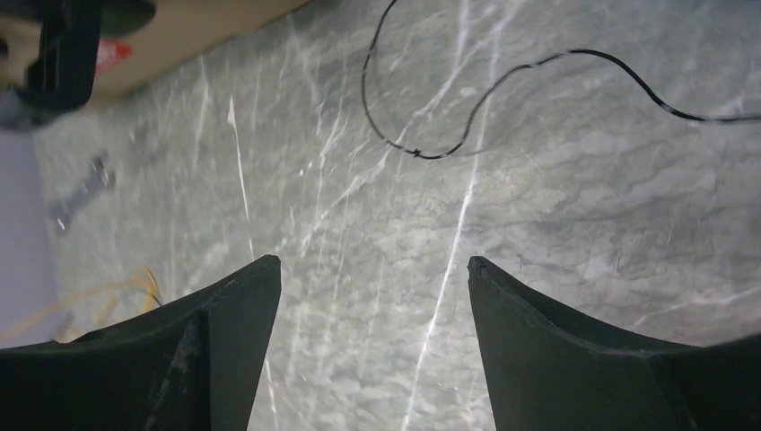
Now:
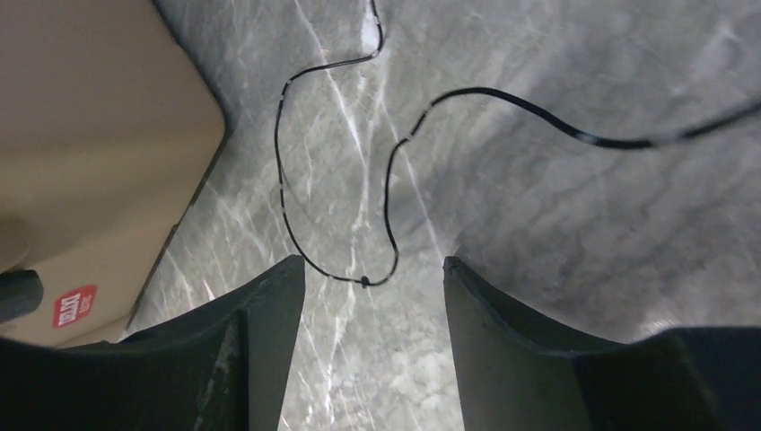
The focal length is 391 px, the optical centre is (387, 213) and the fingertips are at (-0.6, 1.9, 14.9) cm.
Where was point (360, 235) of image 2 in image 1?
[418, 121]
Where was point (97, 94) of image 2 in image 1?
out of view
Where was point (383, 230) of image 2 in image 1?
[440, 125]
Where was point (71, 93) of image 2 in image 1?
out of view
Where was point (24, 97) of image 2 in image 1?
out of view
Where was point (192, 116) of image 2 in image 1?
out of view
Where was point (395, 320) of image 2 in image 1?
[409, 195]
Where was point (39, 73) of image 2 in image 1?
out of view
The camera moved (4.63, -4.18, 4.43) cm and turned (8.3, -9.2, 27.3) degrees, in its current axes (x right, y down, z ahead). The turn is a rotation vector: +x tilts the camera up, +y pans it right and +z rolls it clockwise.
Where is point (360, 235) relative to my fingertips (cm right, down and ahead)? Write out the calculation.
Match in image 1: (418, 121)
Lens distortion: small
Corrected for the turn = (418, 121) rotated by (-8.3, 9.2, -27.3) degrees = (446, 158)
Shift in x = 446 − 360 = 86 px
Pixels from centre = 446 − 387 = 59 px
Depth = (focal length × move right − pixels from centre × move ahead) ÷ shift = (391 × 4.63 − 59 × 4.43) ÷ 86 = (1810.33 − 261.37) ÷ 86 = 1548.96 ÷ 86 = 18.0 cm
Right of the camera = (x − centre x) × depth ÷ focal length = (360 − 387) × 18.0 ÷ 391 = -1.2 cm
Down from the camera = (y − centre y) × depth ÷ focal length = (235 − 213) × 18.0 ÷ 391 = 1.0 cm
Offset = (right, down, depth) − fingertips = (-1.2, 1.0, 18.0) − (-0.6, 1.9, 14.9) = (-0.6, -0.9, 3.1) cm
Between the fingers? no
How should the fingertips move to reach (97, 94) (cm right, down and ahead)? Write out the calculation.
Match in image 1: out of view, so can't triangulate
Estimated depth ≈ 16.2 cm
Right of the camera ≈ -12.2 cm
Down from the camera ≈ -5.0 cm
Offset = (right, down, depth) − fingertips = (-12.2, -5.0, 16.2) − (-0.6, 1.9, 14.9) = (-11.6, -6.9, 1.3) cm
Between the fingers? no
